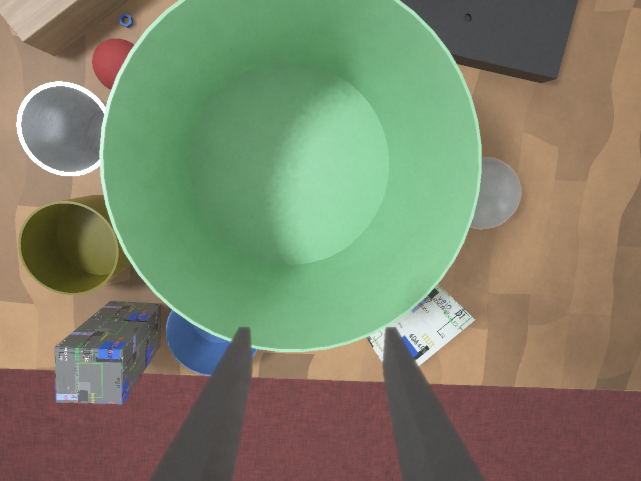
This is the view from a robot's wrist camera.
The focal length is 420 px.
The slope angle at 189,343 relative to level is 61°.
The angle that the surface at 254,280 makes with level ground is 87°.
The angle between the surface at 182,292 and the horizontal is 90°.
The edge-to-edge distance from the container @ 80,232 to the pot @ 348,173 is 2.1 inches.
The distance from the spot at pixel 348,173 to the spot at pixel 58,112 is 9.7 inches.
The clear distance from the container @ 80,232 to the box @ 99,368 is 1.0 inches.
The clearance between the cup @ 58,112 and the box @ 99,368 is 4.8 inches.
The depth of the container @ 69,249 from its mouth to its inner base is 2.2 inches.
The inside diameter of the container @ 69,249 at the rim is 2.9 inches.
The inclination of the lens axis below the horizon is 78°.
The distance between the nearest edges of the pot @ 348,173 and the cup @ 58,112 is 1.3 inches.
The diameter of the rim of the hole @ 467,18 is 0.3 inches.
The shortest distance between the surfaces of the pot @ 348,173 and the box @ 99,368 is 3.3 inches.
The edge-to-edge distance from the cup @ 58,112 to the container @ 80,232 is 0.9 inches.
